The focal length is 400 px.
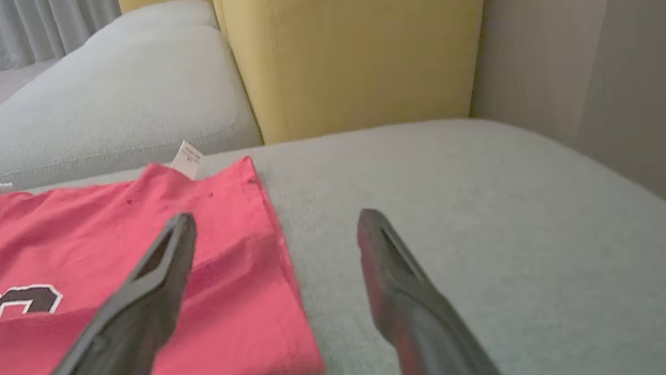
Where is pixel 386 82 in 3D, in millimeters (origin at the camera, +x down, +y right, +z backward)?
(-140, 70, -559)

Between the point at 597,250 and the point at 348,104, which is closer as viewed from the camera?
the point at 597,250

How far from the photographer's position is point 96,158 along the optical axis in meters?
0.544

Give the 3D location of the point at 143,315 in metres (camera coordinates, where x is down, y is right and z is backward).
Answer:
(0.025, -0.037, -0.073)

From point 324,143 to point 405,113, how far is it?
0.195m

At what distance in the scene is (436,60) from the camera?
22.30 inches

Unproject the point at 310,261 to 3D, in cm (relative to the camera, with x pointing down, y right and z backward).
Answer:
(4.8, -1.5, -26.2)

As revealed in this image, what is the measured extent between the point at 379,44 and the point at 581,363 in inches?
16.75

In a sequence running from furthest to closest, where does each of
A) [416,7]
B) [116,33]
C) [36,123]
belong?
[116,33] → [36,123] → [416,7]

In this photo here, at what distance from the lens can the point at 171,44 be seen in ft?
3.495

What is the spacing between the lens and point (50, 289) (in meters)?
0.227

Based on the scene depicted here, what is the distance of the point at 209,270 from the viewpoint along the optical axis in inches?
9.12

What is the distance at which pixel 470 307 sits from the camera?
23.1cm

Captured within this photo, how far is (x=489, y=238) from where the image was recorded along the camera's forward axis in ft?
0.925

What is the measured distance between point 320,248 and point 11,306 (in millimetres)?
195

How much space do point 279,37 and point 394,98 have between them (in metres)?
0.178

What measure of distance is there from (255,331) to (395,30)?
438 mm

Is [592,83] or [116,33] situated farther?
[116,33]

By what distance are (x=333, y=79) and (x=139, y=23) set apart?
57.35 inches

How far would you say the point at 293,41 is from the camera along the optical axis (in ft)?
1.663

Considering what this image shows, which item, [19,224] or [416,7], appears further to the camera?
[416,7]

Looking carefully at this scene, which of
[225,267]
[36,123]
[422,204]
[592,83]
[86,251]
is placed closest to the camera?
[225,267]

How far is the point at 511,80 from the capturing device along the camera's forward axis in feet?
1.861
